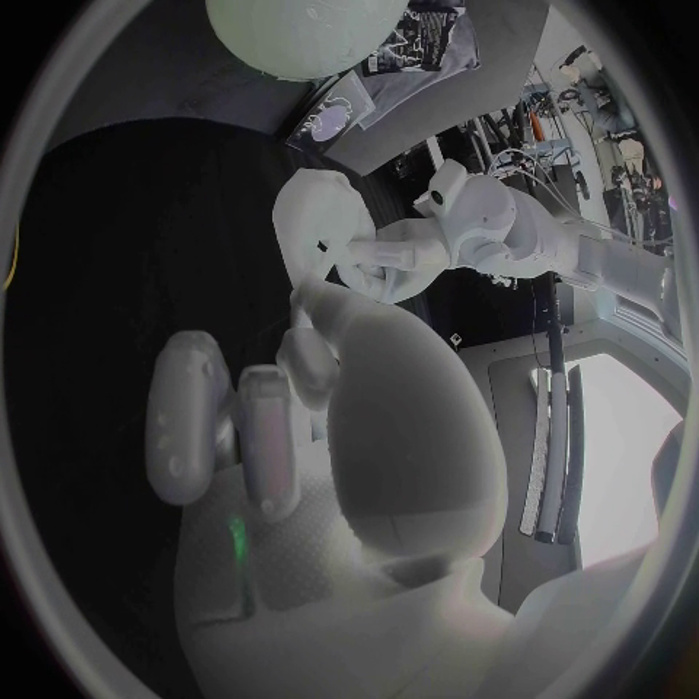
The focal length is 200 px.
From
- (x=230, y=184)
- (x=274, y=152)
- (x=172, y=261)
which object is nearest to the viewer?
(x=172, y=261)

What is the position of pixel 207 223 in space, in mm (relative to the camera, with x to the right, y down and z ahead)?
(-399, -294, 448)

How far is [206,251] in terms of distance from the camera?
1.474ft

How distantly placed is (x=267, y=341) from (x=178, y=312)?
0.28 m

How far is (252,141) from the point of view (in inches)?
22.12

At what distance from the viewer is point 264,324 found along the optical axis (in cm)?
60.4

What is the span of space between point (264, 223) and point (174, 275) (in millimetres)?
356

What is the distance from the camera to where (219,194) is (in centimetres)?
47.3

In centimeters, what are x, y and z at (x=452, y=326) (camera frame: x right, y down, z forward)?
(163.3, -26.5, 269.8)

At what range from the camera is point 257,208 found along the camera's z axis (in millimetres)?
594

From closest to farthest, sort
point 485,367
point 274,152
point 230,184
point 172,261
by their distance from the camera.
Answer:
point 172,261
point 230,184
point 274,152
point 485,367

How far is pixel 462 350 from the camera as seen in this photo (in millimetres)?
2681

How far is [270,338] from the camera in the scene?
2.037 feet

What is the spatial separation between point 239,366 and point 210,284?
0.671 ft

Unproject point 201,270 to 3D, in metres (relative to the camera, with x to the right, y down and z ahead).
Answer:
(-0.390, -0.173, 0.439)

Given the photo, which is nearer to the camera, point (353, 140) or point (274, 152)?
point (353, 140)

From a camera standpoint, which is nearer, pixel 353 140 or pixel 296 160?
pixel 353 140

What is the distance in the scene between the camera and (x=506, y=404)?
1.50m

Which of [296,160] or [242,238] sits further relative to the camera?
[296,160]

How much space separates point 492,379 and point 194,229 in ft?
8.61

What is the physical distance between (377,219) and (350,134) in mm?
1201

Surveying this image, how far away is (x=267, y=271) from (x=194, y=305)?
269 millimetres

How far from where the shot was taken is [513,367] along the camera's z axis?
1.78 meters
